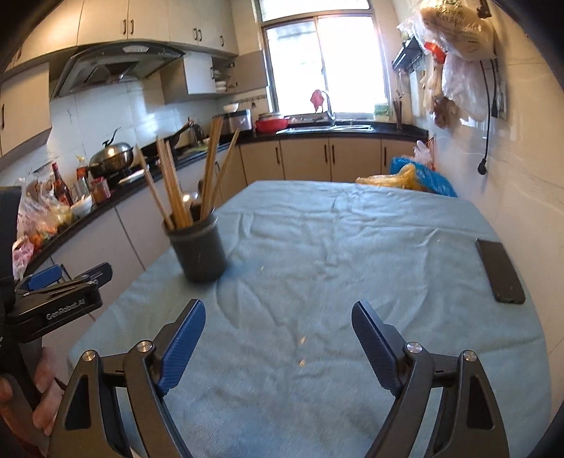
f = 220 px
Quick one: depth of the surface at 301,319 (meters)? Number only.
0.25
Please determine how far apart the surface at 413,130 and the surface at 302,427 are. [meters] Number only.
1.86
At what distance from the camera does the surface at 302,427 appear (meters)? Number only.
0.14
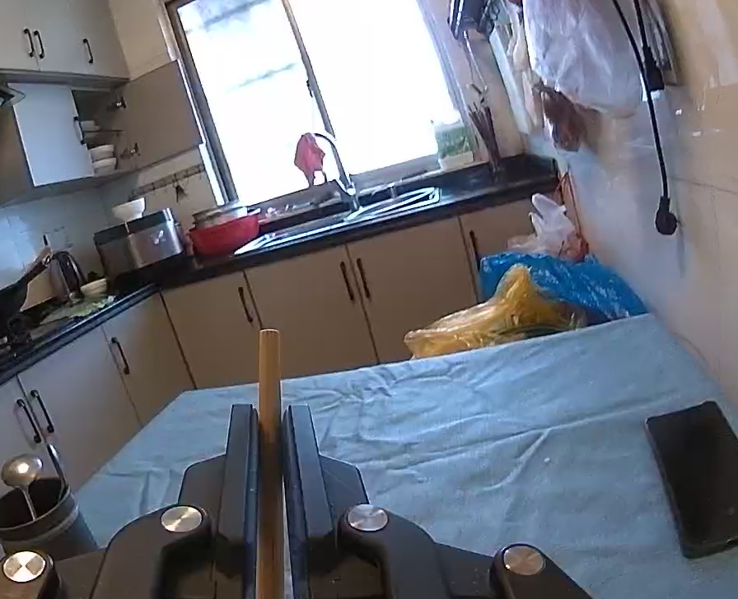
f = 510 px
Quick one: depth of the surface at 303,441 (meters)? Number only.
0.10
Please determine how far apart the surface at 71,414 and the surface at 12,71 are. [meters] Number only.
1.23
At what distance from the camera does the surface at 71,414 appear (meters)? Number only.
1.22
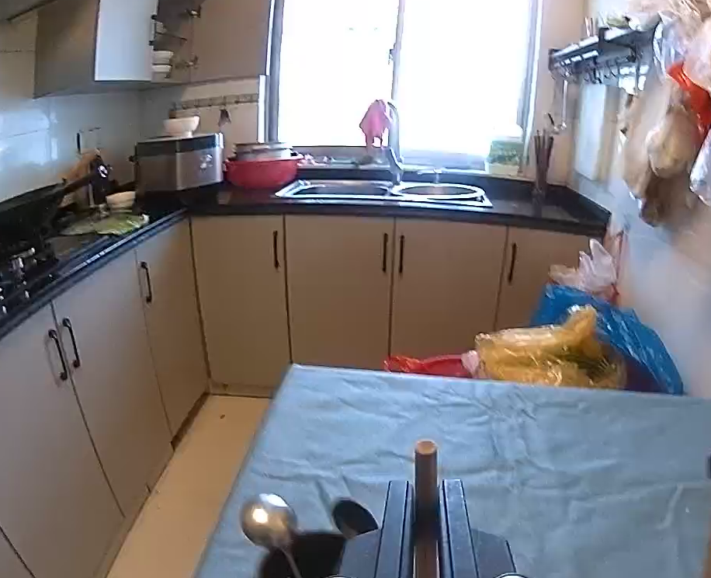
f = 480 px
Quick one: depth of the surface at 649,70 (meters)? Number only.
1.03
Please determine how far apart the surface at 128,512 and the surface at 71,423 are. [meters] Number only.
0.41
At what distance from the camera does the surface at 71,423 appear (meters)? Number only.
0.99
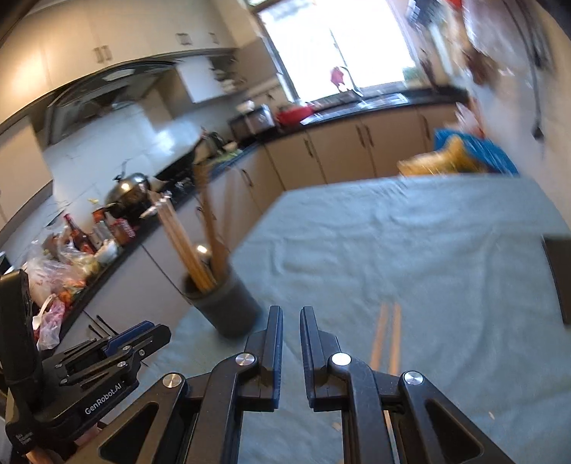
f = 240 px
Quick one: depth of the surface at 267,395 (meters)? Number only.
0.07
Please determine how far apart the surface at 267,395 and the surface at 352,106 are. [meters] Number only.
1.78
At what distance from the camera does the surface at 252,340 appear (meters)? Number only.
0.09
